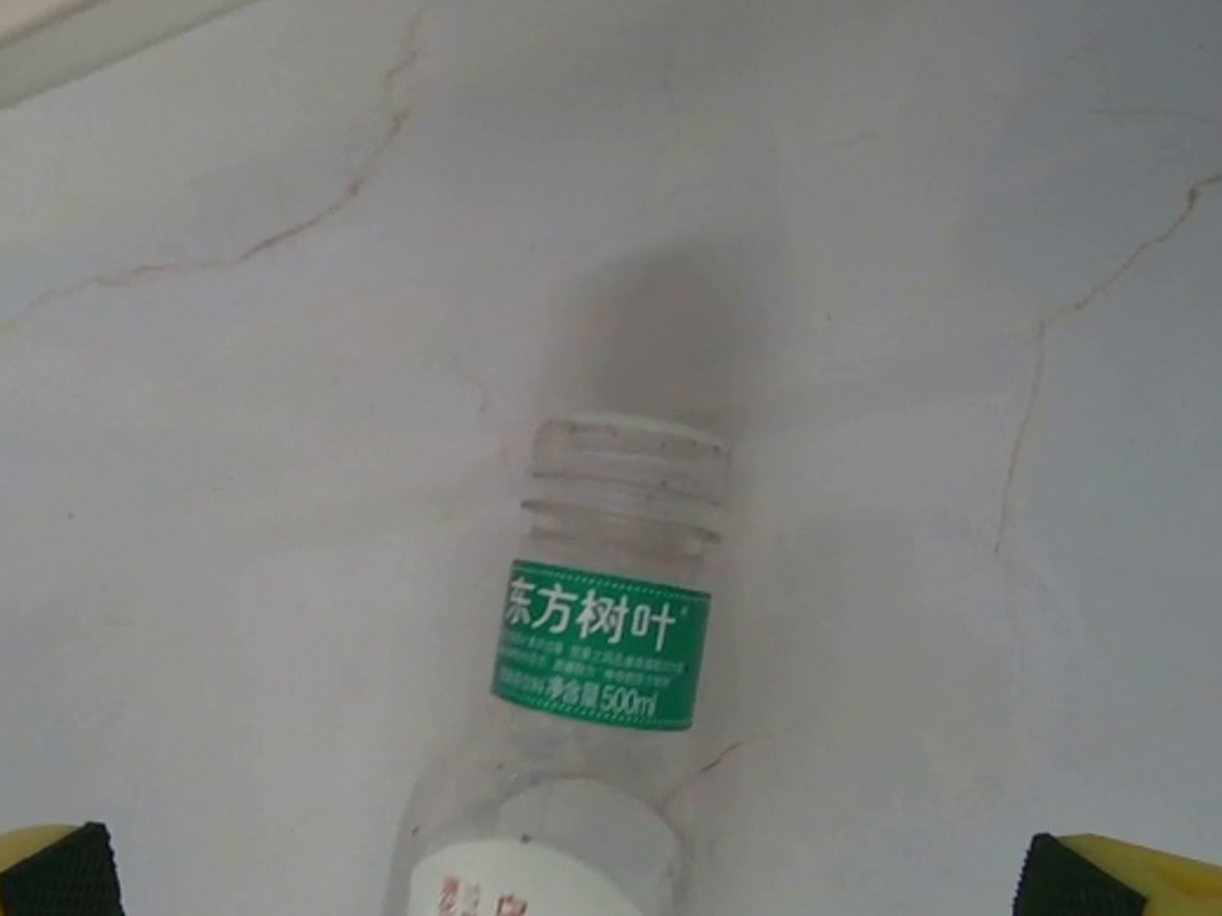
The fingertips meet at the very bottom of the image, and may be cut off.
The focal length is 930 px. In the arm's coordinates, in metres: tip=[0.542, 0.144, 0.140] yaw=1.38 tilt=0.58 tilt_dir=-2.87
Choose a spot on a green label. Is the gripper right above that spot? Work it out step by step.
Green label: pixel (596, 648)
Where the gripper would land: (711, 719)
Offset right in the picture ~ -0.015 m
Offset up in the picture ~ 0.018 m
Picture right, in the arm's axes = (cos(yaw), sin(yaw)) = (cos(1.38), sin(1.38)) = (0.190, 0.982)
Picture up, in the arm's axes = (-sin(yaw), cos(yaw)) = (-0.982, 0.190)
Move = offset right * picture right + offset up * picture up = -0.015 * (0.190, 0.982) + 0.018 * (-0.982, 0.190) = (-0.021, -0.011) m
New position = tip + move = (0.542, 0.144) + (-0.021, -0.011) = (0.521, 0.133) m
Length of the move = sqrt((-0.021)**2 + (-0.011)**2) = 0.024 m
Lined up (within 0.02 m)? 0.024 >= 0.02, so no
